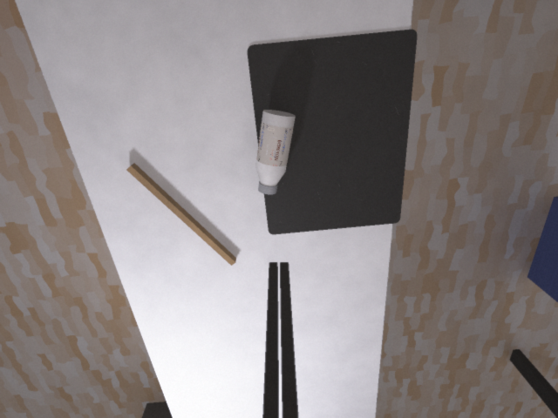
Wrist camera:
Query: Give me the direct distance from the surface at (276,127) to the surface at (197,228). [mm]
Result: 226
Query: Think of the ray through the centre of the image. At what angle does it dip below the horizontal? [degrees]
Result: 64
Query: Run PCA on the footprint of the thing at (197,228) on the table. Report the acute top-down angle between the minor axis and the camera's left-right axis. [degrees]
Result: 35
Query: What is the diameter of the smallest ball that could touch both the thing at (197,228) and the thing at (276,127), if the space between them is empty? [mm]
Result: 129
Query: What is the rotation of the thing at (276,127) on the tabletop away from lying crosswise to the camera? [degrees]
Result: 81
